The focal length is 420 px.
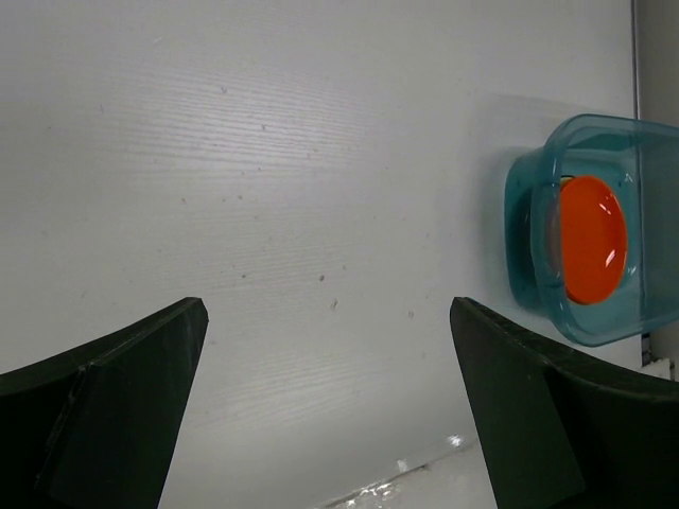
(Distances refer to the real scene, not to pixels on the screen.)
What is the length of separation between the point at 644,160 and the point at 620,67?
0.147 m

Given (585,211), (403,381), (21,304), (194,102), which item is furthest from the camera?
(585,211)

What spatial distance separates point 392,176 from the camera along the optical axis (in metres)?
0.406

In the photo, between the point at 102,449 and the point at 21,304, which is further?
the point at 21,304

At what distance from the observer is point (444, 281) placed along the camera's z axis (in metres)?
0.442

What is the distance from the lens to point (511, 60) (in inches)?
19.47

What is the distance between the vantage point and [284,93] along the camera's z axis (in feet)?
1.144

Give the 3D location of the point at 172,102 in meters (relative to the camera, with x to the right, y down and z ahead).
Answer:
(-0.126, -0.117, 0.304)

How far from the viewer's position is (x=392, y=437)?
0.409 meters

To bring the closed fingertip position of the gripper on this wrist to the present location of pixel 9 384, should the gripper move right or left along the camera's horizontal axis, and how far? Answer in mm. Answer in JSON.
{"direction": "left", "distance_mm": 54}

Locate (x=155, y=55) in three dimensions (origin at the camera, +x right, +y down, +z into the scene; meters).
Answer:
(-0.136, -0.148, 0.298)

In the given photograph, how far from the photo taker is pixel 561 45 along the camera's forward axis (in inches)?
21.46

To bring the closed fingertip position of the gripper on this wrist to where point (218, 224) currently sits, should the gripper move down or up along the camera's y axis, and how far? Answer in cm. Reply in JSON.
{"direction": "up", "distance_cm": 4.4}

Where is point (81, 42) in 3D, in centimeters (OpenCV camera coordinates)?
(-17.5, -14.6, 27.5)

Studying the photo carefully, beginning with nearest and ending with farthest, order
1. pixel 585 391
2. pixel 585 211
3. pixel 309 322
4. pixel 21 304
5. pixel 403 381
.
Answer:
1. pixel 585 391
2. pixel 21 304
3. pixel 309 322
4. pixel 403 381
5. pixel 585 211

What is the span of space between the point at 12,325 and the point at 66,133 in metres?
0.128

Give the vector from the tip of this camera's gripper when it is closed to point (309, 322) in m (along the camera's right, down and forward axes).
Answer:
(-0.023, 0.038, 0.213)

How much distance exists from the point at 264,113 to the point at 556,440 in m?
0.321

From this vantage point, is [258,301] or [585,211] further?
[585,211]

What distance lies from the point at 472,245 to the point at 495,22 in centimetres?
26.3

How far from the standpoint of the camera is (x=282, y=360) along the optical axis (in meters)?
0.350

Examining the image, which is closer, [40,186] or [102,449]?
[102,449]

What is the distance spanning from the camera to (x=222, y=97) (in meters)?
0.322

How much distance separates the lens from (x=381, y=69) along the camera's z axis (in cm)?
39.8

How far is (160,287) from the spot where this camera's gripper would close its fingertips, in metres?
0.198

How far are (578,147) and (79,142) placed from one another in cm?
53.5

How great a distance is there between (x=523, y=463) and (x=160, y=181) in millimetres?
290
